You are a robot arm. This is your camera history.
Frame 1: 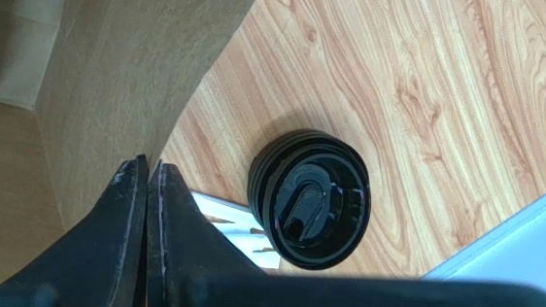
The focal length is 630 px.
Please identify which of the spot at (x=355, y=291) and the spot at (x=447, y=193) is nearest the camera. The spot at (x=355, y=291) is closest.
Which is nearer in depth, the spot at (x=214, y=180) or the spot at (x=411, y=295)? The spot at (x=411, y=295) is nearer.
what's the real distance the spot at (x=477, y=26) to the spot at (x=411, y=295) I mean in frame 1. Somewhere around 54.7 cm.
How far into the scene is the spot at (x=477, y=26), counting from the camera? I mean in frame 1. 54.9 cm, roughly.
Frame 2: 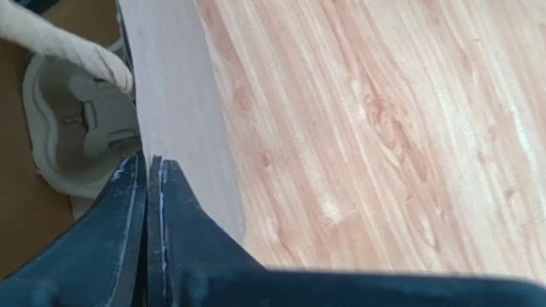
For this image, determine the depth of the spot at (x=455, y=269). The spot at (x=455, y=269) sits about 54.7 cm away.
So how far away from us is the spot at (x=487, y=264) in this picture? That's 55.7 cm.
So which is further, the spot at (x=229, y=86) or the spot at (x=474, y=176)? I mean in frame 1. It's the spot at (x=474, y=176).
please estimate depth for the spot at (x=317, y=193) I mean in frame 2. Roughly 50.4 cm.
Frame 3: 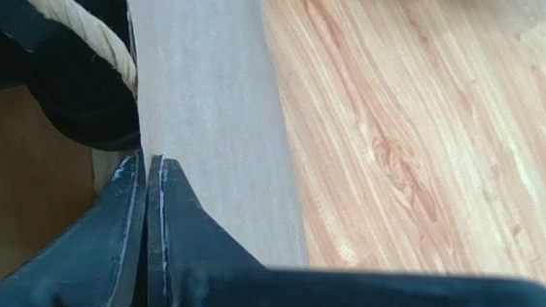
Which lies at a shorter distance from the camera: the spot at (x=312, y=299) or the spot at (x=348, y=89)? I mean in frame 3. I'd say the spot at (x=312, y=299).
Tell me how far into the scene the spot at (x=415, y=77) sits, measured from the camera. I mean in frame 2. Around 53.5 cm.
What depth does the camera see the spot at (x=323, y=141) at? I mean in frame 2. Estimated at 50.6 cm.
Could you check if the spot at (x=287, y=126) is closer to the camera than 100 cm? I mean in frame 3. Yes.
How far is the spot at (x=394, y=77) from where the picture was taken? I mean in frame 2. That's 52.8 cm.
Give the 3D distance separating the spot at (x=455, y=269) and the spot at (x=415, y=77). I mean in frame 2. Roughly 15.6 cm in a straight line.
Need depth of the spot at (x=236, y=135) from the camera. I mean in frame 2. Around 47.9 cm.
